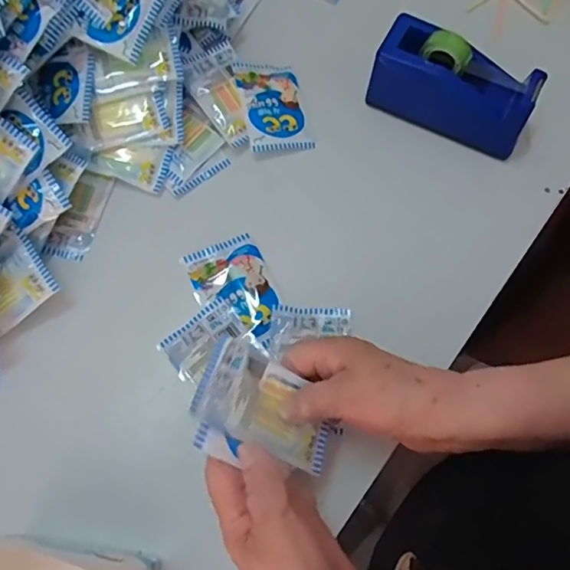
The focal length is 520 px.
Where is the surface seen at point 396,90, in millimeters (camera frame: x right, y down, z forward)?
(105, -183, 487)

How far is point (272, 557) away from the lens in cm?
27.2

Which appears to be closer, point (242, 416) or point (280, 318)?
point (242, 416)

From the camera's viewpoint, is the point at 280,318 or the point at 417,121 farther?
the point at 417,121

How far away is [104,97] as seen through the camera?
0.464m

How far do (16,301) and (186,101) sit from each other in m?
0.240

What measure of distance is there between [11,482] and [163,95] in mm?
348

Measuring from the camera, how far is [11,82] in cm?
40.2

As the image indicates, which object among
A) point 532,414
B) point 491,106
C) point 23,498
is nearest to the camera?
point 532,414

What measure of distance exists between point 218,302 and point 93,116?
8.06 inches

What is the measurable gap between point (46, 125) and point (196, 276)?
174mm

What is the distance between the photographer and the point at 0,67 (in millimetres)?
401

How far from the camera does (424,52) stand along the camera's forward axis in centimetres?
46.3

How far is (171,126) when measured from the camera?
1.551 ft

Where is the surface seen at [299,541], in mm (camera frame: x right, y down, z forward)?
(8, 139, 281)

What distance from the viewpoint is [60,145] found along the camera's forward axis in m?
0.427

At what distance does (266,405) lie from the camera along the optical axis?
350 mm

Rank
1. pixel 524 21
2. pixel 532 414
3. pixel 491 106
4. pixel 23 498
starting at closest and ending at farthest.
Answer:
pixel 532 414
pixel 23 498
pixel 491 106
pixel 524 21

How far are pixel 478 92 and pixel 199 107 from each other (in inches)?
10.12

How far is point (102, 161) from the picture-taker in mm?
477

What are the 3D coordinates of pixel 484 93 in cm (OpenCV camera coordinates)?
(17.8, -17.1, 46.2)

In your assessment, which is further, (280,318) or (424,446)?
(280,318)

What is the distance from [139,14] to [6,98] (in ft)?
0.431
